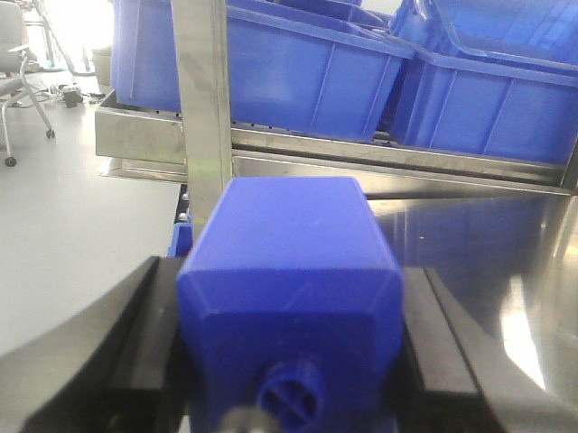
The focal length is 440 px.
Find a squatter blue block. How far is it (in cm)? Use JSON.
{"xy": [290, 277], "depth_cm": 7.8}
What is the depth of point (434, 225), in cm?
62.5
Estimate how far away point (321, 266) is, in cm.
7.8
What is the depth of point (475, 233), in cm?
61.4
